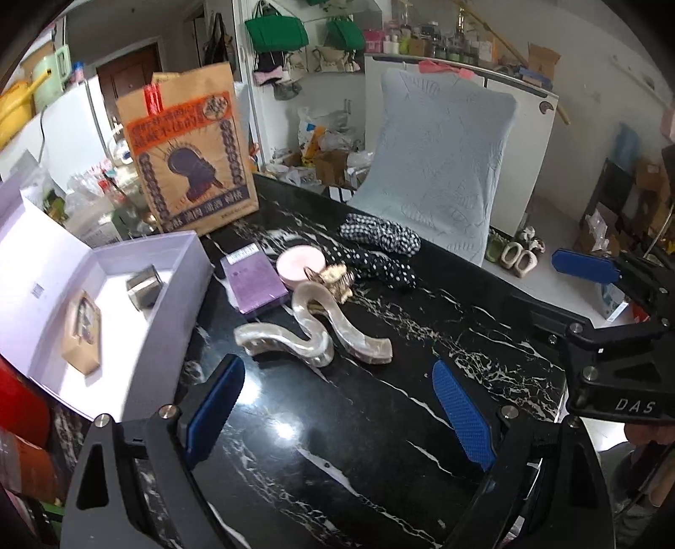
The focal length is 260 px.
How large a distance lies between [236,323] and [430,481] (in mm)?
226

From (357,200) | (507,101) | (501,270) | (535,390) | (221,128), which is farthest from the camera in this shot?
(501,270)

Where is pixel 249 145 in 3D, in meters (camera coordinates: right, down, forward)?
(-0.704, -1.139, 1.807)

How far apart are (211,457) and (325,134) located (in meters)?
2.08

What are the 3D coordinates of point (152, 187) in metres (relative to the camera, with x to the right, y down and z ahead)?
(-0.235, -0.126, 0.253)

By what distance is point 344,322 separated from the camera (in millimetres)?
202

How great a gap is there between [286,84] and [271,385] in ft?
7.07

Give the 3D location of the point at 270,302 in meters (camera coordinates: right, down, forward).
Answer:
(-0.064, 0.016, 0.246)

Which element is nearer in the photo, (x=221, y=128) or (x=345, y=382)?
(x=345, y=382)

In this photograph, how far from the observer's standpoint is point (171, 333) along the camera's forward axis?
0.20m

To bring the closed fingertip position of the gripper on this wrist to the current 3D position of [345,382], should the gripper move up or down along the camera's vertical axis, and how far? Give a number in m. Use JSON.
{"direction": "down", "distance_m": 0.045}

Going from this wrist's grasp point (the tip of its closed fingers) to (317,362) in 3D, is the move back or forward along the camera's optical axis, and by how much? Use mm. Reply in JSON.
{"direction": "forward", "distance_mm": 72}

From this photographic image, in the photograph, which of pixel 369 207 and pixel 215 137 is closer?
pixel 215 137

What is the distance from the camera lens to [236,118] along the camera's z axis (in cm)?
27.1

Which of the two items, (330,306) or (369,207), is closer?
(330,306)

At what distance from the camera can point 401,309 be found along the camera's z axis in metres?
0.25

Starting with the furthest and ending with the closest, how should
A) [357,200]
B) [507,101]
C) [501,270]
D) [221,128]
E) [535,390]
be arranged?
[501,270], [357,200], [507,101], [221,128], [535,390]

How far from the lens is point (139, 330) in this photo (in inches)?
9.25

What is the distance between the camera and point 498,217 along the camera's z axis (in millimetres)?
1343

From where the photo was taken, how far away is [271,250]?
0.31 metres

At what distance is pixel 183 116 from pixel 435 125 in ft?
2.28

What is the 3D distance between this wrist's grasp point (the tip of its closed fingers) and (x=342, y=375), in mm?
87

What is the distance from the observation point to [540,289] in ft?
3.78

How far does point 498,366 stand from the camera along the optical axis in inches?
7.79

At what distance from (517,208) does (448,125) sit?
37.78 inches

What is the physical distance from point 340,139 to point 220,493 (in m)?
2.01

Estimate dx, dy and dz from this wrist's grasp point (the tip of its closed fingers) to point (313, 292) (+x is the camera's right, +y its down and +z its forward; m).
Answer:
(-0.018, -0.029, 0.079)
